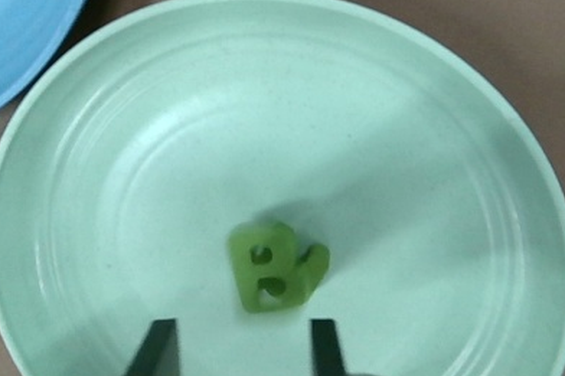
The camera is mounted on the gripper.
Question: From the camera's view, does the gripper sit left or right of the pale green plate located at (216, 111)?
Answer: right

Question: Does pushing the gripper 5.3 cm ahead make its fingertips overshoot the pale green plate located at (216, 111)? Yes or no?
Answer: Yes.

